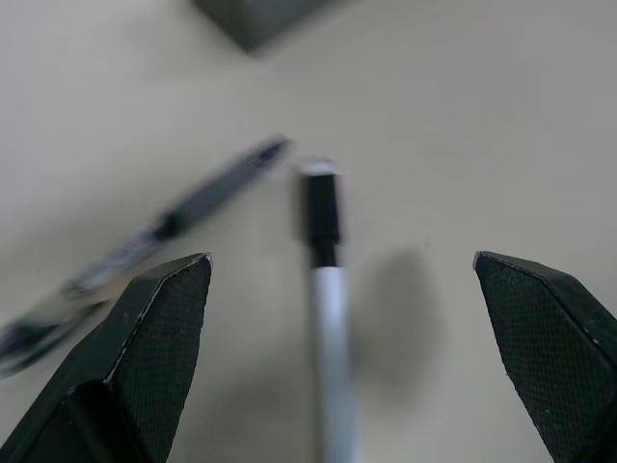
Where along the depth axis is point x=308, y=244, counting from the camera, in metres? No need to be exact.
0.14

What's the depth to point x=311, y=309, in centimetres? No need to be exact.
13

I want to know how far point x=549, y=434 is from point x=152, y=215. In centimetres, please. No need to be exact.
14

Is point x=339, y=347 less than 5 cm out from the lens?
No.

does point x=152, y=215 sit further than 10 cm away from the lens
Yes.

